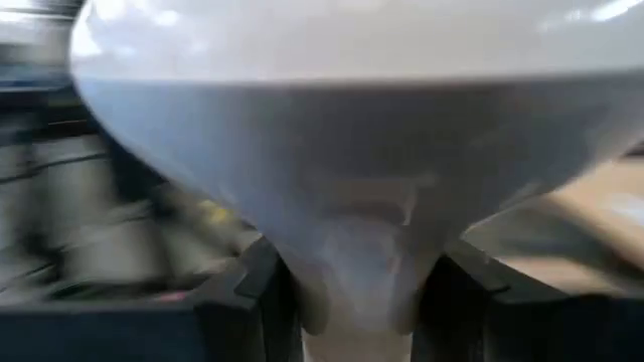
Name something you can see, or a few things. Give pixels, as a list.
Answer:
- dome (351,151)

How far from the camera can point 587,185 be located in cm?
81.2

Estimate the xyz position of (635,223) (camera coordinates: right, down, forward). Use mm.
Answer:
(597, 81, 608)

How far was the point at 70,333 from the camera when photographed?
0.130 ft

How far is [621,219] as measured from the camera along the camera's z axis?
0.627m

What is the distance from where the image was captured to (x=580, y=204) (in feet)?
2.345

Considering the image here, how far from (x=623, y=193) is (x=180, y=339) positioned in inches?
39.27

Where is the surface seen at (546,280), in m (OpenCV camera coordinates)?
(0.393, 0.172, 0.557)

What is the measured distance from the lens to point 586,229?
0.651 meters

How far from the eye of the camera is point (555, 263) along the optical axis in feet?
1.995

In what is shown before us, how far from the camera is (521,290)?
68 mm

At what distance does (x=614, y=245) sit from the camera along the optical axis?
58.1 cm
